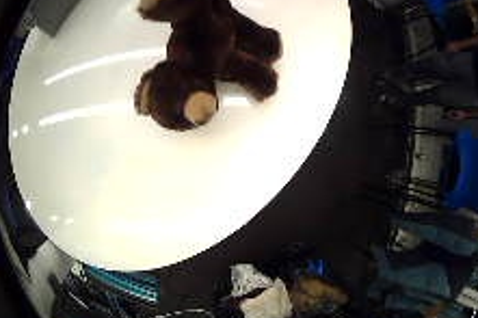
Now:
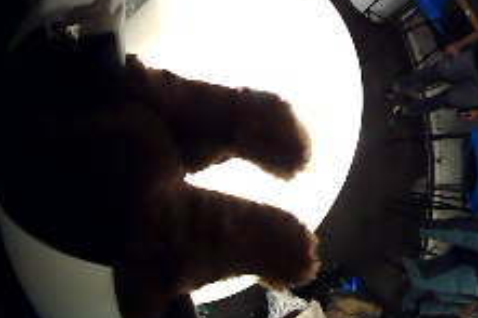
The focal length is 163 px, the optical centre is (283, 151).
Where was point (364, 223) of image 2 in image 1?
[335, 205]
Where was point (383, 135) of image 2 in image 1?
[366, 119]
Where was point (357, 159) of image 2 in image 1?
[336, 138]
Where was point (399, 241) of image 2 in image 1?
[368, 227]
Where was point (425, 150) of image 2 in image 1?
[406, 142]
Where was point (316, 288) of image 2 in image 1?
[282, 267]
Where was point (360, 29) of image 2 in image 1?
[360, 10]
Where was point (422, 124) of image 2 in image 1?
[407, 116]
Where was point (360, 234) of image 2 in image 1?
[330, 215]
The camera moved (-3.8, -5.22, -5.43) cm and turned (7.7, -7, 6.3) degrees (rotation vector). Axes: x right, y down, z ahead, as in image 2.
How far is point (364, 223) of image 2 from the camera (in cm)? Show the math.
Same point in image 1: (335, 205)
Lens distortion: too large to triangulate
Estimated depth: about 122.9 cm
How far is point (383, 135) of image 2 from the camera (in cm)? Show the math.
Same point in image 1: (366, 119)
Lens distortion: too large to triangulate
Estimated depth: about 137.3 cm
